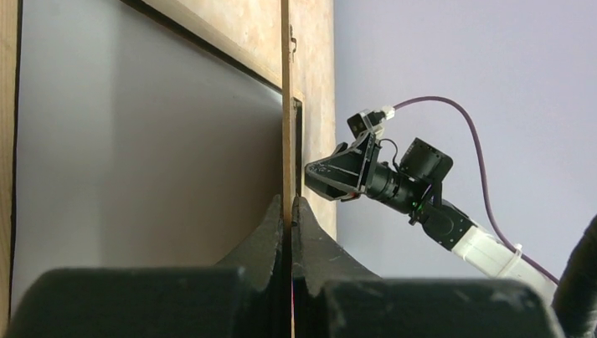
Give an estimate of the distance between the spot at pixel (310,150) and the spot at pixel (48,149).
Options: 0.104 meters | 0.489 meters | 0.226 meters
0.489 meters

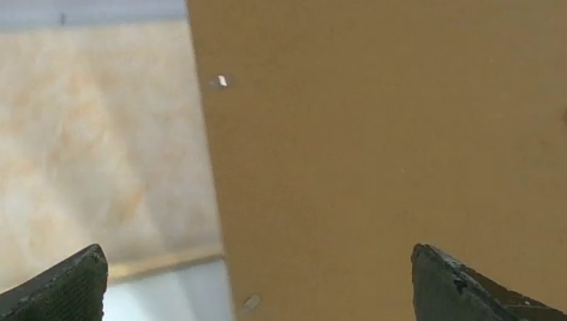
Give an estimate of the distance between the spot at pixel (381,241) and the spot at pixel (315,99).
Options: 0.112 meters | 0.513 meters | 0.240 meters | 0.053 meters
0.112 meters

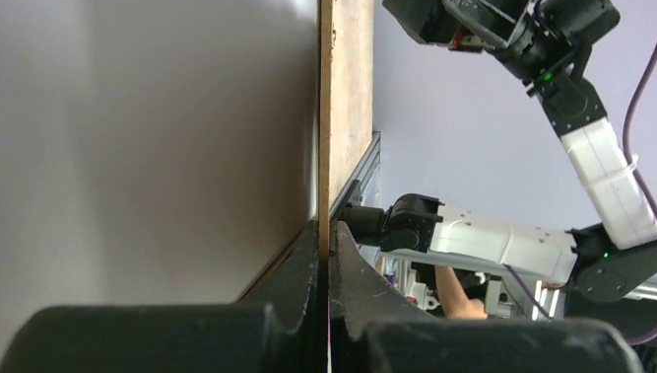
Give an estimate of the distance between the spot at pixel (3,1) and the spot at pixel (408,29).
Options: 0.395 meters | 0.827 meters
0.395 meters

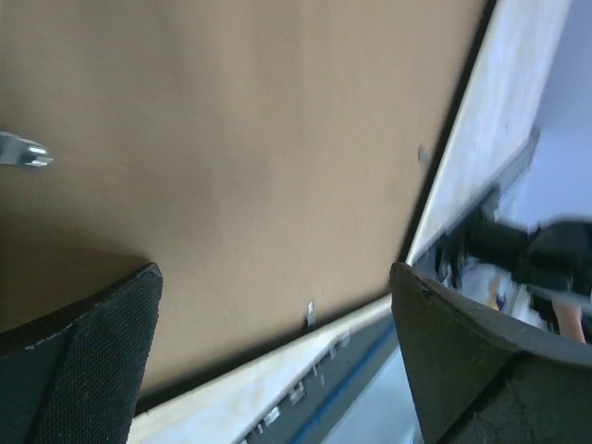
Give an estimate of the distance between the spot at pixel (487,413) and the spot at pixel (487,30).
Options: 1.015 meters | 0.610 meters | 0.367 meters
0.367 meters

